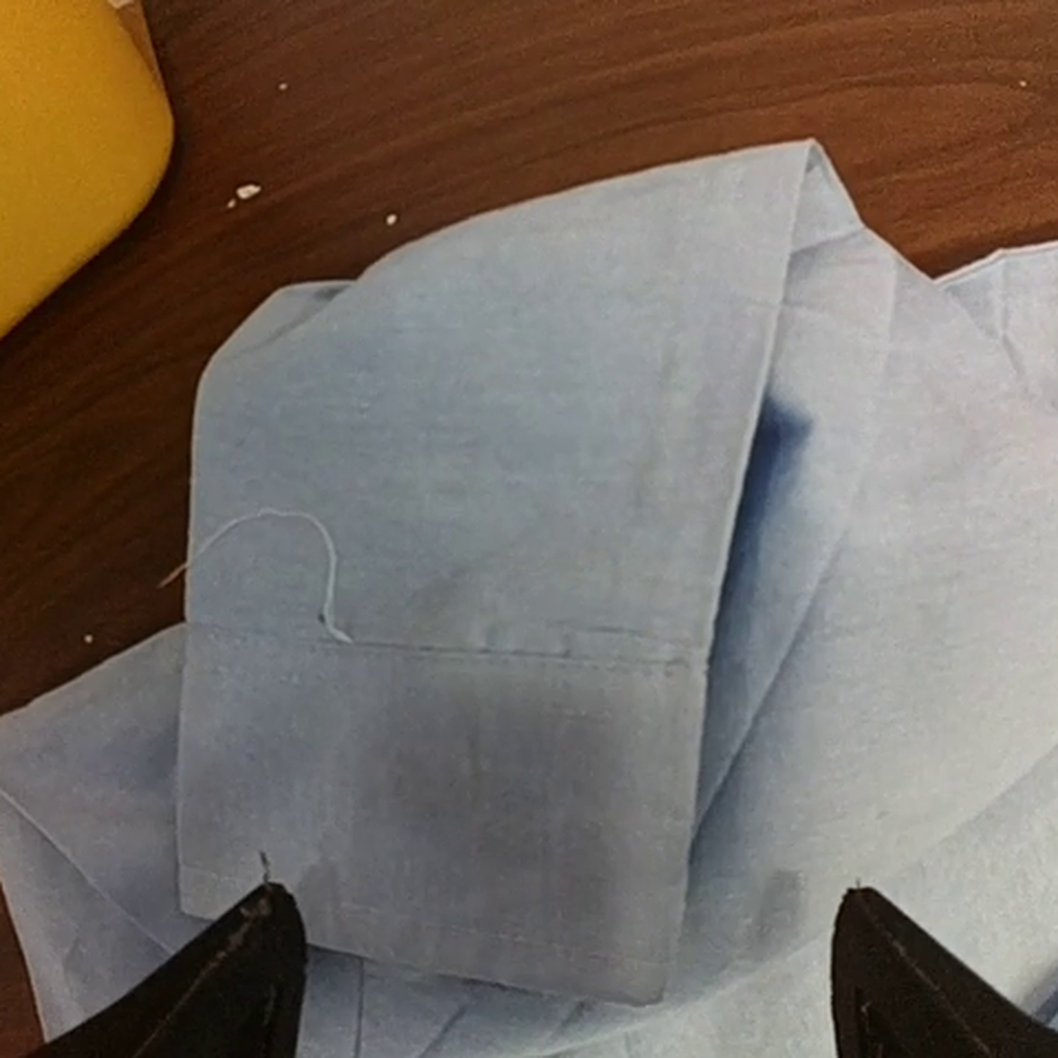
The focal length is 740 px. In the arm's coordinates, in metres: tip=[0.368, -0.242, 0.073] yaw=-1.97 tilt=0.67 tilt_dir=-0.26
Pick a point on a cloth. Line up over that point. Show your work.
Cloth: at (660, 419)
Where the gripper would land: (577, 909)
Error right in the image: about 0.015 m
Error up in the image: about 0.081 m
Image right, in the arm's axes = (cos(yaw), sin(yaw)) = (cos(-1.97), sin(-1.97)) = (-0.389, -0.921)
Image up, in the arm's axes = (-sin(yaw), cos(yaw)) = (0.921, -0.389)
Move = error right * image right + error up * image up = 0.015 * (-0.389, -0.921) + 0.081 * (0.921, -0.389) = (0.069, -0.045) m
New position = tip + move = (0.368, -0.242) + (0.069, -0.045) = (0.437, -0.287) m
Distance to move = sqrt(0.069^2 + (-0.045)^2) = 0.082 m
Lined up to begin with (within 0.02 m)? 0.082 >= 0.02, so no
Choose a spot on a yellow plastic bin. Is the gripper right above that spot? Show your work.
Yellow plastic bin: at (3, 126)
Where the gripper would land: (577, 909)
Error right in the image: about -0.141 m
Error up in the image: about 0.165 m
Image right, in the arm's axes = (cos(yaw), sin(yaw)) = (cos(-1.97), sin(-1.97)) = (-0.389, -0.921)
Image up, in the arm's axes = (-sin(yaw), cos(yaw)) = (0.921, -0.389)
Move = error right * image right + error up * image up = -0.141 * (-0.389, -0.921) + 0.165 * (0.921, -0.389) = (0.207, 0.066) m
New position = tip + move = (0.368, -0.242) + (0.207, 0.066) = (0.575, -0.176) m
Distance to move = sqrt(0.207^2 + 0.066^2) = 0.217 m
Lined up (within 0.02 m)? 0.217 >= 0.02, so no
